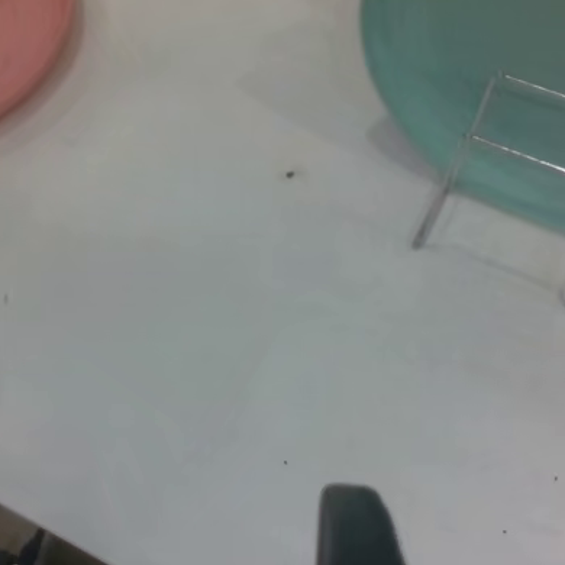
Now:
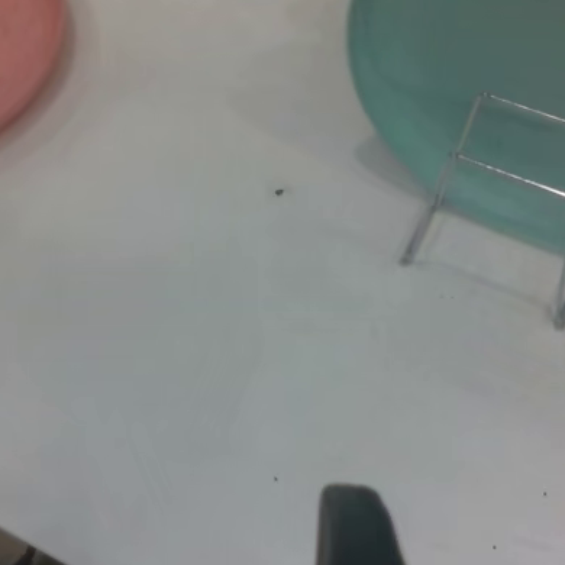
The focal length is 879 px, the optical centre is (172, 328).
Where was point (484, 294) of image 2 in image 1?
[497, 278]
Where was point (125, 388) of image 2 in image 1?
[133, 372]
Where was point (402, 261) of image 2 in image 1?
[413, 245]
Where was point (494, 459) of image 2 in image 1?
[506, 445]
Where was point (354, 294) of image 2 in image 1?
[365, 278]
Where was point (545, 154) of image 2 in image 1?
[560, 135]
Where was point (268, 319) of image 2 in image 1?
[278, 303]
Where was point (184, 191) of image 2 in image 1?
[194, 174]
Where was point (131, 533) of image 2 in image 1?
[139, 517]
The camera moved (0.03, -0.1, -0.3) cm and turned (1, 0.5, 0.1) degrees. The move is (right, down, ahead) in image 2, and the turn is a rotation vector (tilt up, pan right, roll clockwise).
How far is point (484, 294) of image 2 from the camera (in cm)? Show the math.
In image 1: (497, 278)
Lens distortion: small
Corrected for the turn = (497, 278) rotated by (-1, -0.5, -0.1) degrees = (488, 293)
Disparity in x = 488 - 484 = 4 px, too small to triangulate
Depth ≈ 47.1 cm
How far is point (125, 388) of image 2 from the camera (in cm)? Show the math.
In image 1: (133, 372)
Lens distortion: small
Corrected for the turn = (133, 372) rotated by (-1, -0.5, -0.1) degrees = (125, 387)
Disparity in y = 387 - 388 = -1 px, too small to triangulate
Depth ≈ 48.7 cm
